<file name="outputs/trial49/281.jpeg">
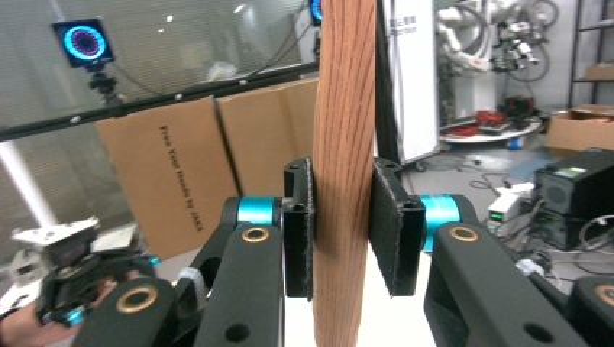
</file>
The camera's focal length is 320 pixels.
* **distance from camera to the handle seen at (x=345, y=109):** 0.1 m
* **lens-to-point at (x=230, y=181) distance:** 2.0 m
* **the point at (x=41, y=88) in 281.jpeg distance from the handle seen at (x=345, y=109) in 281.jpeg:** 3.0 m
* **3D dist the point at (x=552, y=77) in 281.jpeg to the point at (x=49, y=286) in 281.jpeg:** 3.6 m
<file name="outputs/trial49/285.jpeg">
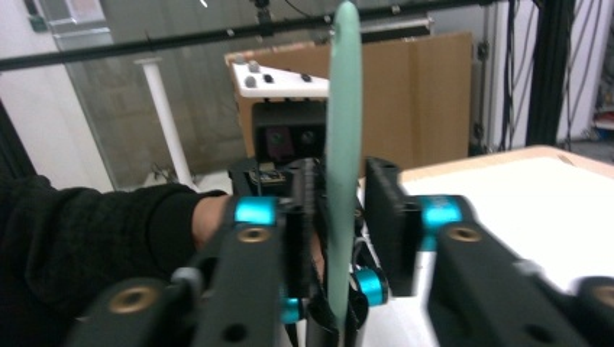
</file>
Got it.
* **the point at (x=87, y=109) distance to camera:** 2.4 m
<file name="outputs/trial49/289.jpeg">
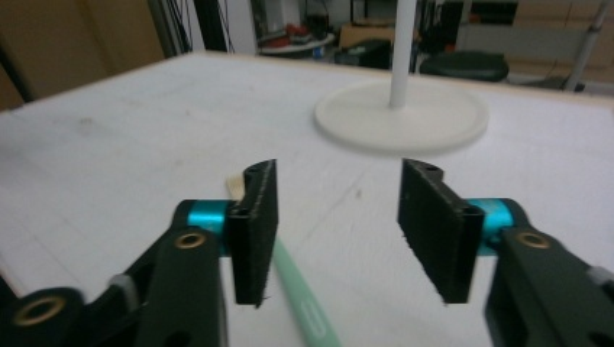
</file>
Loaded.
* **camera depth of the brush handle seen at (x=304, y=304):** 0.2 m
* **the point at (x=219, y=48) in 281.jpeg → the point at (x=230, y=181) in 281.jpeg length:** 1.3 m
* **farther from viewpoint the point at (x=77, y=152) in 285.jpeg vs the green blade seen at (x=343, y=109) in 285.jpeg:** the point at (x=77, y=152) in 285.jpeg
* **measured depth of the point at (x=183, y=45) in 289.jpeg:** 1.4 m
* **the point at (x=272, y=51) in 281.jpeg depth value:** 2.8 m
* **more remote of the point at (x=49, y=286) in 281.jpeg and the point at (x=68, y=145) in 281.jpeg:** the point at (x=68, y=145) in 281.jpeg
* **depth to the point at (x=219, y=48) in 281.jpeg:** 2.7 m
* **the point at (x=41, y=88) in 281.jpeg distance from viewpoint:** 2.3 m
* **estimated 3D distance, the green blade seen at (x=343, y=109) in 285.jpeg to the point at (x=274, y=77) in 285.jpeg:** 0.1 m
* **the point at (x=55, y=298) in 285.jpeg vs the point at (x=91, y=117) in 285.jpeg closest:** the point at (x=55, y=298) in 285.jpeg
